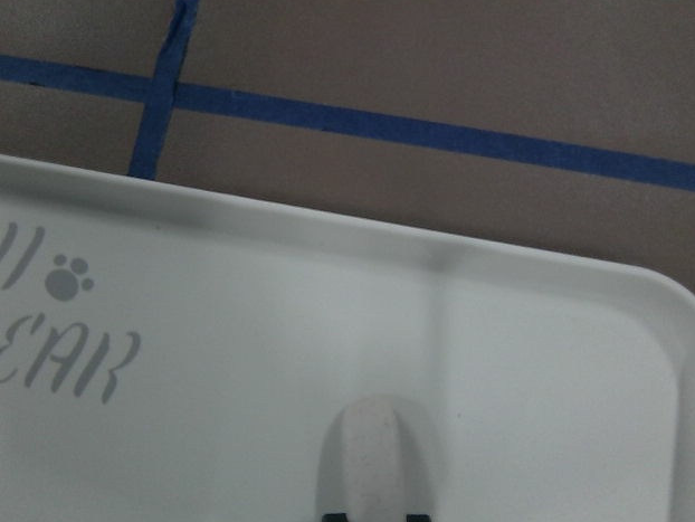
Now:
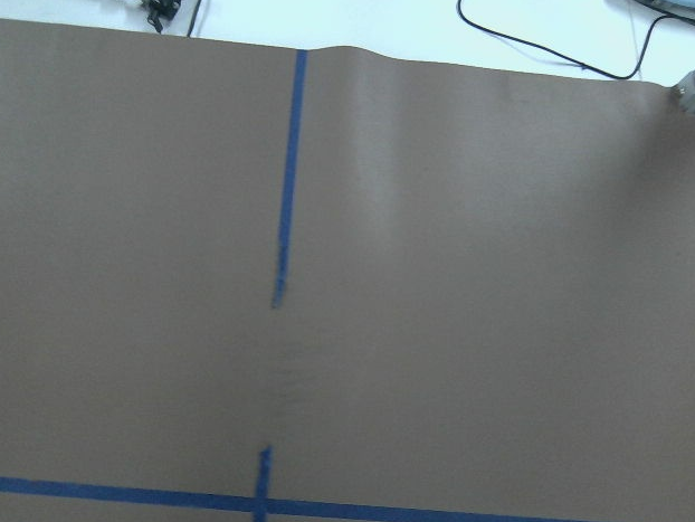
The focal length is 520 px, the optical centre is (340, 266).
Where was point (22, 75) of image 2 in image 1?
out of view
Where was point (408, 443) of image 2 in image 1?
[485, 19]
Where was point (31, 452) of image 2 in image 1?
out of view
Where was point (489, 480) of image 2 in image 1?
[648, 98]
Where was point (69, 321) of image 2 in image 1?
out of view
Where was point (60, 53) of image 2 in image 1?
out of view
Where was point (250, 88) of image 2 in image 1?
out of view
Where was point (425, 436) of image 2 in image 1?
[521, 11]
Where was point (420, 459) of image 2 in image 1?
[508, 50]
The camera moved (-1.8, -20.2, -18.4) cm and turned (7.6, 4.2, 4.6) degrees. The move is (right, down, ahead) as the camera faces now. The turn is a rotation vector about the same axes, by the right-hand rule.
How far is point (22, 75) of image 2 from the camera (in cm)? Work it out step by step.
Same point in image 1: out of view, so can't triangulate
Estimated depth ≈ 47.5 cm
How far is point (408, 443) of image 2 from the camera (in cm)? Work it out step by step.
Same point in image 1: (485, 19)
Lens distortion: small
Without the rotation = (485, 19) rotated by (-7.6, -4.2, -4.6) degrees = (422, 94)
Disparity in y = 94 - 443 = -349 px
Pixels from centre = 94 - 266 = -172 px
Depth = (focal length · move down - pixels from centre · move ahead) / disparity = (520 · (-20.2) - (-172) · (-18.4)) / (-349) = (-10504 - 3164.8) / (-349) = -13668.8 / (-349) = 39.2 cm
